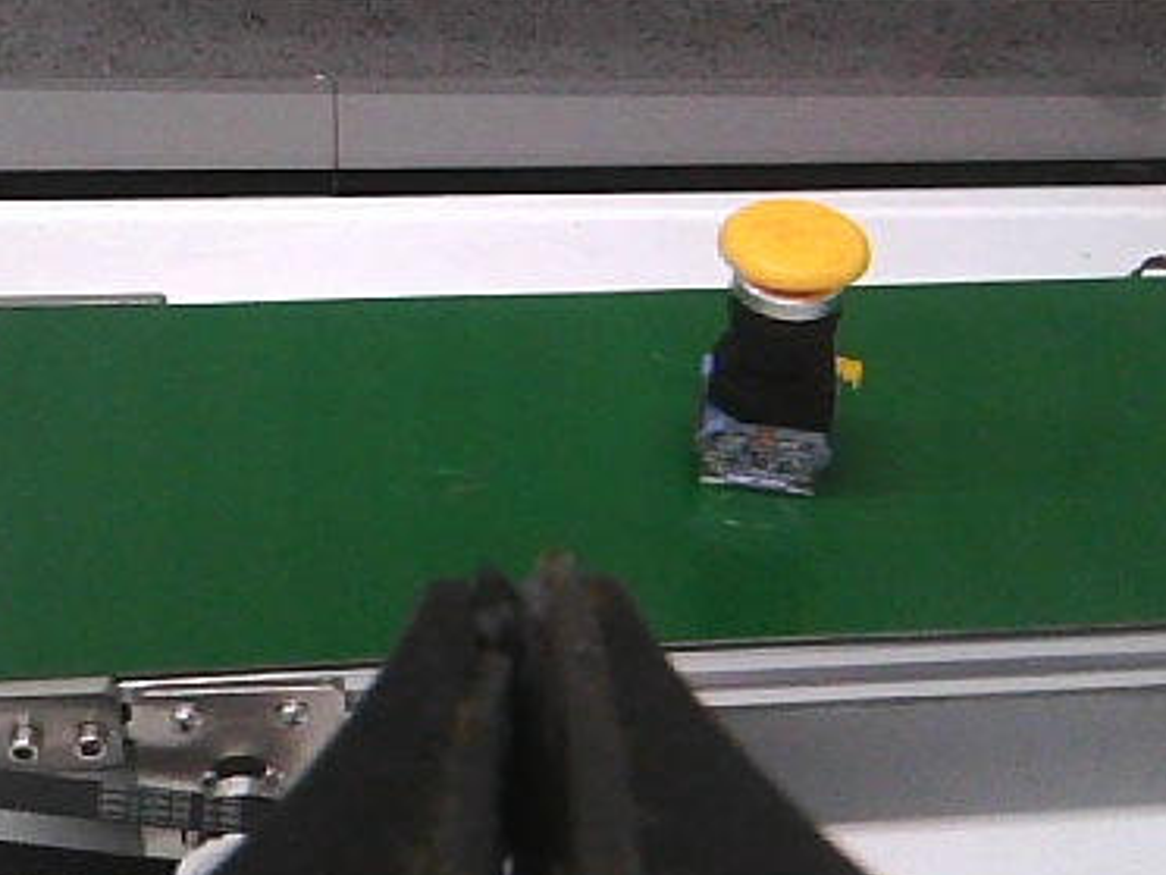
**Question:** Determine if the yellow button located at x=788, y=246 sits right or left of the green conveyor belt located at x=98, y=487 in the picture.
**Answer:** right

**Question:** Given a 0.8 inches finger opening, is the yellow button located at x=788, y=246 too wide?
**Answer:** yes

**Question:** For the green conveyor belt located at x=98, y=487 to reach the yellow button located at x=788, y=246, which vertical direction in the image does it need to move?
**Answer:** up

